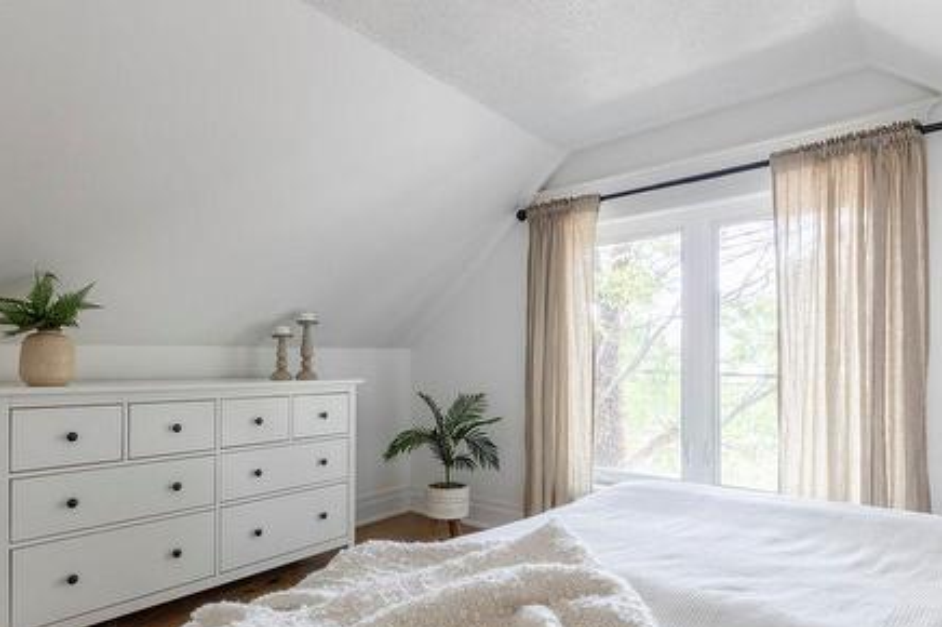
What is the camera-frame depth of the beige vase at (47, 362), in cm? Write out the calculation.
Opposite edges: (19, 358), (75, 358)
Real size across the line of sight ≈ 20.3 cm
Size in pixels = 75 - 19 = 56 px
Focal length ≈ 590 px
Depth = focal length * real size / size in pixels = 590 * 20.3 / 56 = 213.9 cm
